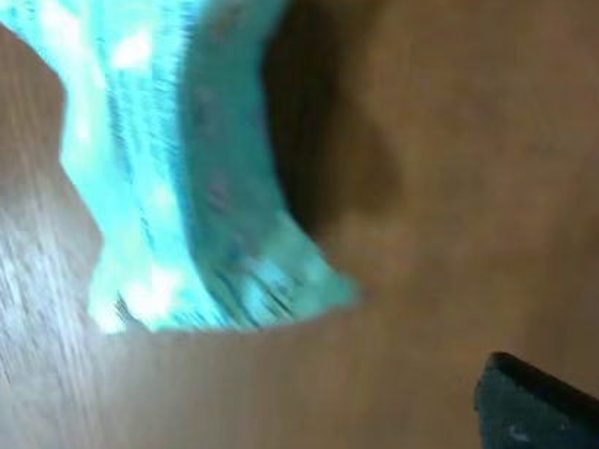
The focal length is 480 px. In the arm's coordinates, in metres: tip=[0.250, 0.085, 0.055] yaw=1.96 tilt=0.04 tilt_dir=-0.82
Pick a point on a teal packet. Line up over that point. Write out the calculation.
Teal packet: at (146, 22)
Spot straight below the gripper: (246, 315)
Offset right in the picture ≈ -0.017 m
Offset up in the picture ≈ 0.066 m
Picture right, in the arm's axes = (cos(yaw), sin(yaw)) = (cos(1.96), sin(1.96)) = (-0.379, 0.925)
Picture up, in the arm's axes = (-sin(yaw), cos(yaw)) = (-0.925, -0.379)
Move = offset right × picture right + offset up × picture up = -0.017 × (-0.379, 0.925) + 0.066 × (-0.925, -0.379) = (-0.055, -0.041) m
New position = tip + move = (0.250, 0.085) + (-0.055, -0.041) = (0.195, 0.044) m
Length of the move = √((-0.055)² + (-0.041)²) = 0.069 m
Lined up to begin with (within 0.02 m)? 0.069 ≥ 0.02, so no
